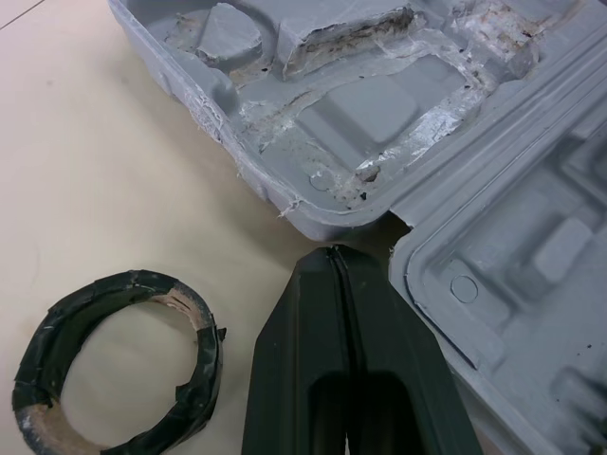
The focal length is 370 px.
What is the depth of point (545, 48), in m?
0.13
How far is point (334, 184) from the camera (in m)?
0.11
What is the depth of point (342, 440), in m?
0.06
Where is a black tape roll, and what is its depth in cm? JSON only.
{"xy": [119, 366], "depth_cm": 9.2}
